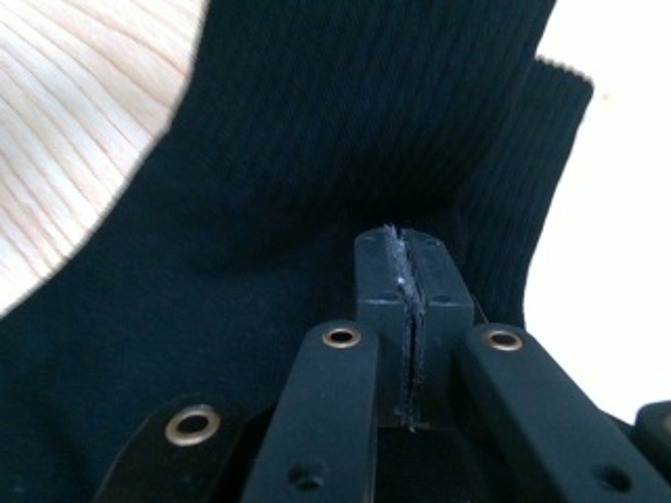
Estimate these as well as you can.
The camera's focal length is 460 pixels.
I need to know: is the ribbed cuff at (533, 135) nearer the camera than the sock at (334, 158) is? Reply YES or NO.
=> NO.
Distance of the ribbed cuff at (533, 135) relative to the sock at (334, 158)? Round it. Tell me briefly.
=> Somewhere around 3 inches.
For this image, determine the depth of the spot at pixel (160, 38). Round it. Tell me briefly.
=> Approximately 7 inches.
The spot at pixel (353, 374) vs the spot at pixel (657, 361), which is nearer the lens? Tell me briefly.
=> Pretty sure it's the spot at pixel (353, 374).
What is the Euclidean distance between the spot at pixel (338, 334) and the spot at pixel (500, 300)? Round it. Tell me briefly.
=> ~2 inches
How much is the distance from the spot at pixel (353, 374) to the spot at pixel (657, 361)? Round it. Tell me briefly.
=> Just about 4 inches.
